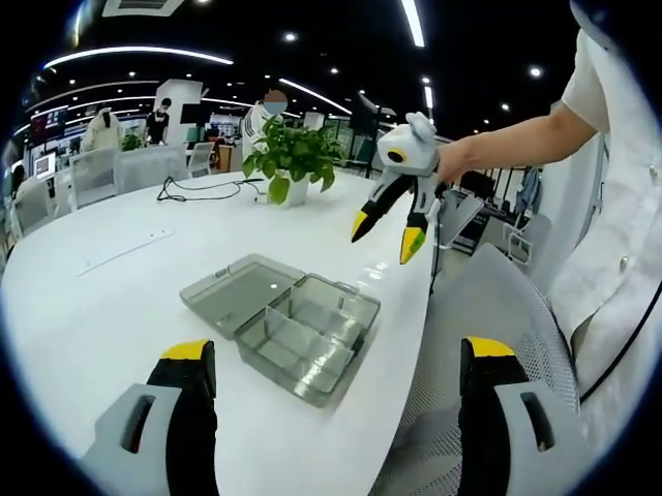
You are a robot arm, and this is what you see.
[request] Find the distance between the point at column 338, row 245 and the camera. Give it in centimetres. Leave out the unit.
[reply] 53.3
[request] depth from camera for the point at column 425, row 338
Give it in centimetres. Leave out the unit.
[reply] 30.5
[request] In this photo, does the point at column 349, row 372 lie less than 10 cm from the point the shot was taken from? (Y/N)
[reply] N
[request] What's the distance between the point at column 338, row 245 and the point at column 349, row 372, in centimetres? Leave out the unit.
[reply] 34.2
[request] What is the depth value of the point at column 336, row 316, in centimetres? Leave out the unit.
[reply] 30.9
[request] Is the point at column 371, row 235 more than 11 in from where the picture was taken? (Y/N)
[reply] Y
